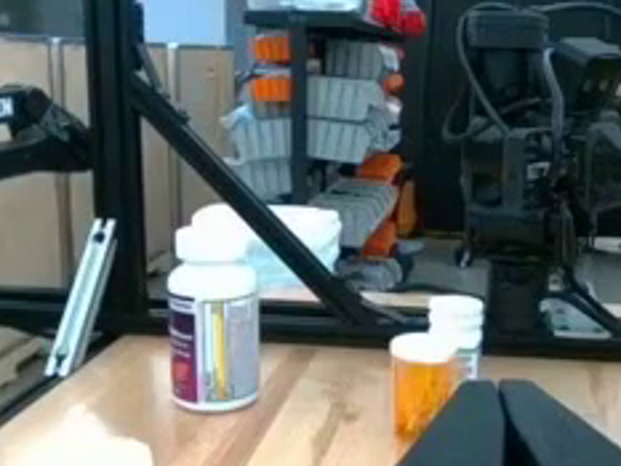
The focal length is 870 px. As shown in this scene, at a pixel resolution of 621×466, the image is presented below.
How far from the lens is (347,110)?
113.03 inches

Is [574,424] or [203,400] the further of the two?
[203,400]

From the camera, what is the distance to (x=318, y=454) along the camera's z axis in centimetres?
56.1

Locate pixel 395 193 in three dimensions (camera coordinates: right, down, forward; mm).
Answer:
(348, -157, 3440)

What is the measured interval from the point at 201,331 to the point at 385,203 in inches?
107.62

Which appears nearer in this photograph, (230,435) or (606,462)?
(606,462)

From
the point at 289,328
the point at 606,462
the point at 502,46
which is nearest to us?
the point at 606,462

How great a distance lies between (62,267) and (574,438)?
10.682 feet

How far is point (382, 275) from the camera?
338.5 cm

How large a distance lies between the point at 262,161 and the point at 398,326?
84.87 inches

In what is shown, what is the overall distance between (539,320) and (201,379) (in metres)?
0.31

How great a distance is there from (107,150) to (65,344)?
0.17 meters

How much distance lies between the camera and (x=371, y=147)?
2.92 meters

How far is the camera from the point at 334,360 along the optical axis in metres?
0.74

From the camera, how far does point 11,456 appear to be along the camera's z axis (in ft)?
1.86

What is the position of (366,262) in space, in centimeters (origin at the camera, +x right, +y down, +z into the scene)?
(23.0, 11.8, 342.5)

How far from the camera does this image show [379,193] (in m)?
3.29

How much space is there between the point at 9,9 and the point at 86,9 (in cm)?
469.2

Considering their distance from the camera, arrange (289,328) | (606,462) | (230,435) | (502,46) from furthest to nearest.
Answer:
(289,328)
(502,46)
(230,435)
(606,462)

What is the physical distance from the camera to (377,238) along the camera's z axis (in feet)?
11.27

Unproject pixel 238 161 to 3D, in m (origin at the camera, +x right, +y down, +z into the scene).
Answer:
(-0.228, -0.235, 2.914)

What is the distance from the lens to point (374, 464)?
0.55 meters

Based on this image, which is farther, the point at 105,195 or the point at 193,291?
the point at 105,195
